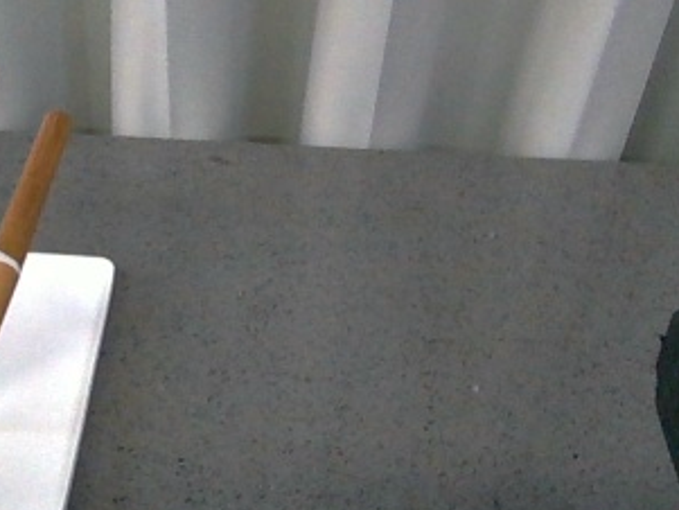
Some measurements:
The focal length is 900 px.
farther-by the point at (441,41) vs the point at (34,199) = 0.264m
farther-by the point at (7,30) vs the point at (134,377) = 0.138m
farther-by the point at (323,7) vs the point at (118,348) = 0.141m
the point at (278,89) depth (from camera) = 0.689m
